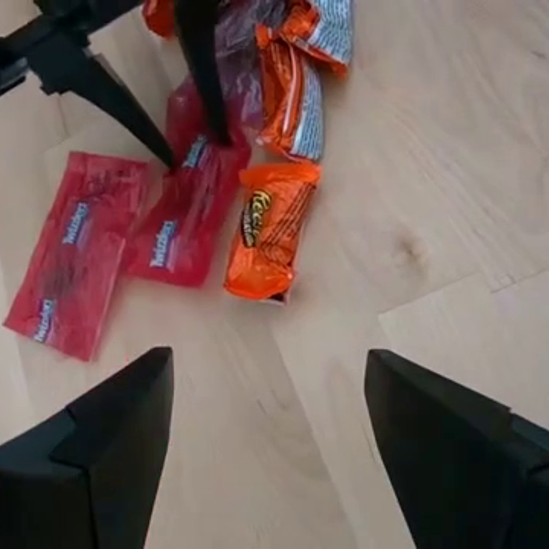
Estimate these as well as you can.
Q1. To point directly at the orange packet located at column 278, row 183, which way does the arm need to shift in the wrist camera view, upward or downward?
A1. up

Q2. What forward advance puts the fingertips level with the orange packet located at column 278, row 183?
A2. 14.0 cm

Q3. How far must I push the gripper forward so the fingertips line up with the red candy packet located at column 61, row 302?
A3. 15.8 cm

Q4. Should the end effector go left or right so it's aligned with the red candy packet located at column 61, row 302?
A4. left

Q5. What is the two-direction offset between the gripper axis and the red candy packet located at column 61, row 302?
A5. 10.2 cm left / 5.4 cm down

